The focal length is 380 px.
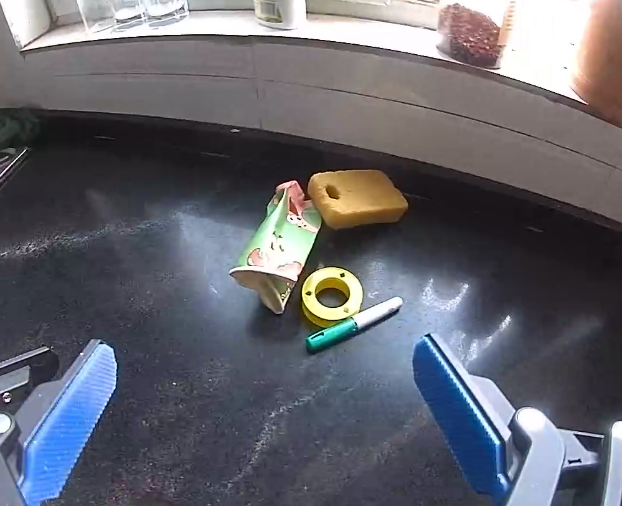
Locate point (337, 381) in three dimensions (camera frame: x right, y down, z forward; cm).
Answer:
(2.5, 11.4, 32.5)

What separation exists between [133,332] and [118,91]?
36.9 centimetres

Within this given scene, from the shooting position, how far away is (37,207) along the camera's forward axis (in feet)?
1.484

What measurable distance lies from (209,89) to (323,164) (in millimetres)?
177

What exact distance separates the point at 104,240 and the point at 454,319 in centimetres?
40.9

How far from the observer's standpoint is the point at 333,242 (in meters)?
0.418

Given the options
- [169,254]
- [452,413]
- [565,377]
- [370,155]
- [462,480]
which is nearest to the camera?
[452,413]

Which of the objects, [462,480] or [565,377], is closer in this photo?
[462,480]

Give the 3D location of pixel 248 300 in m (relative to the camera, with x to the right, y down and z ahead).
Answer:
(-0.061, 0.047, 0.373)

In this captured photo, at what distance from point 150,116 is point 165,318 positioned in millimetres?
323

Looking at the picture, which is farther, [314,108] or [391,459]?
[314,108]

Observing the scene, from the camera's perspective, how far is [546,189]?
1.327 feet

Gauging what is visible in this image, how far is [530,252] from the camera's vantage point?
0.412 metres

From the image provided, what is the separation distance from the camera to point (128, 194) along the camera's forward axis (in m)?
0.465

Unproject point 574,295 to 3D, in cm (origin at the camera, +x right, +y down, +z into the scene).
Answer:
(31.7, 5.3, 37.4)

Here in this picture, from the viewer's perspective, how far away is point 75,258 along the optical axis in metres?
0.399

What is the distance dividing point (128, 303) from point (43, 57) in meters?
0.460

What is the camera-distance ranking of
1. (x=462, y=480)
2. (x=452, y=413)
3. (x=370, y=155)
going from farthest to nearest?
(x=370, y=155), (x=462, y=480), (x=452, y=413)

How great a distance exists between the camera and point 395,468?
27.6cm

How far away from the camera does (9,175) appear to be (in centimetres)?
50.2

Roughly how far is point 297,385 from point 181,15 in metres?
0.471

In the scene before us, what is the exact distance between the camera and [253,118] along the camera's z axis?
467 mm

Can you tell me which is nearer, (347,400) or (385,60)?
(347,400)
